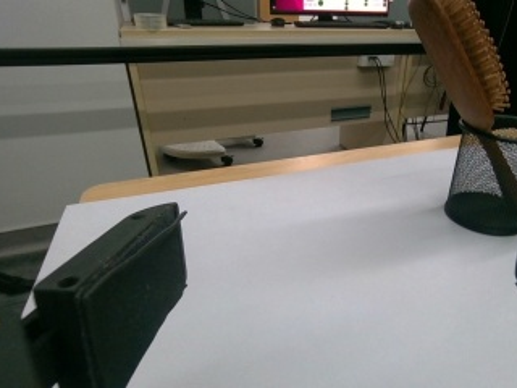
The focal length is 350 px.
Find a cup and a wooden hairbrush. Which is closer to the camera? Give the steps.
Cup: at (504, 152), depth ≈ 30.8 cm
Wooden hairbrush: at (453, 34), depth ≈ 27.0 cm
Depths: 27.0 < 30.8
Answer: wooden hairbrush
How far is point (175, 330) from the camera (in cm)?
23.3
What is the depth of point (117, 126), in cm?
126.7
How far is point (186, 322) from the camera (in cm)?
23.9
